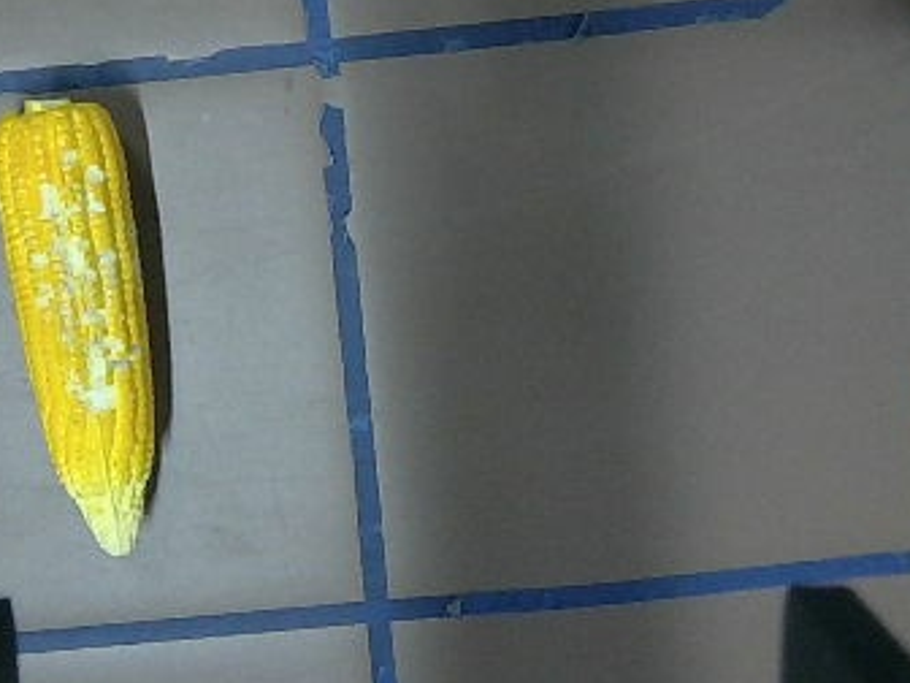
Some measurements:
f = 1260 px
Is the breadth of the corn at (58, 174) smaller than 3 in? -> yes
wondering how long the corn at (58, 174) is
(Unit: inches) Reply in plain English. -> The physical length of the corn at (58, 174) comes to roughly 7.3 in.
